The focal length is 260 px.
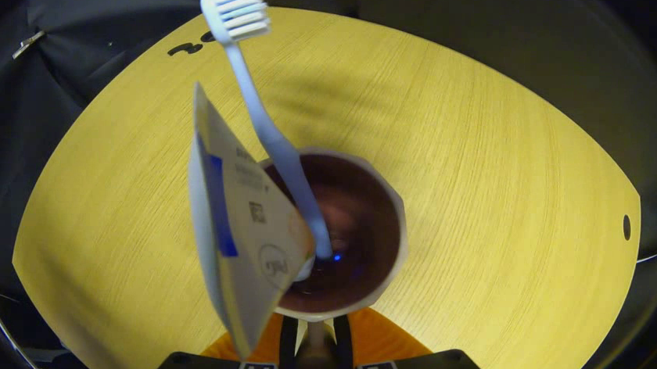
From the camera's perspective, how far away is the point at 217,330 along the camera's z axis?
0.153m

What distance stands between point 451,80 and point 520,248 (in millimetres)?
219

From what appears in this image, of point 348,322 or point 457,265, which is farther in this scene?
point 457,265

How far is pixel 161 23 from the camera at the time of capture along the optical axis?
0.351m

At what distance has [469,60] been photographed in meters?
0.267

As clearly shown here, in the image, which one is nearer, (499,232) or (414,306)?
(414,306)

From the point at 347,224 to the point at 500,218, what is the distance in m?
0.151

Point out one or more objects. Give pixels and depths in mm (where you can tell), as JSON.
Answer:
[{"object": "toothpaste", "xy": [237, 228]}, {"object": "toothbrush", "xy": [257, 104]}, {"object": "cup", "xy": [394, 213], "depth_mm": 100}]

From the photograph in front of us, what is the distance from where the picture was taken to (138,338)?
0.459ft

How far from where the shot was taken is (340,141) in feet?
0.705

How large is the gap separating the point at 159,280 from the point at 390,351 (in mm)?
192

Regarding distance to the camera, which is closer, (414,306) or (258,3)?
(258,3)

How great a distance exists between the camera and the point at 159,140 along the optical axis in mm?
220

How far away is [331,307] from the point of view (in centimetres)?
9.0

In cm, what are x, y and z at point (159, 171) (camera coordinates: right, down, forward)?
(-16.3, -1.5, 20.6)

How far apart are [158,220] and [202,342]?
0.128 m

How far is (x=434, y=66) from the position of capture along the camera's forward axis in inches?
10.12

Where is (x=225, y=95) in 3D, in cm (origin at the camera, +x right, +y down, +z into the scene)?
(-10.9, -10.9, 24.0)
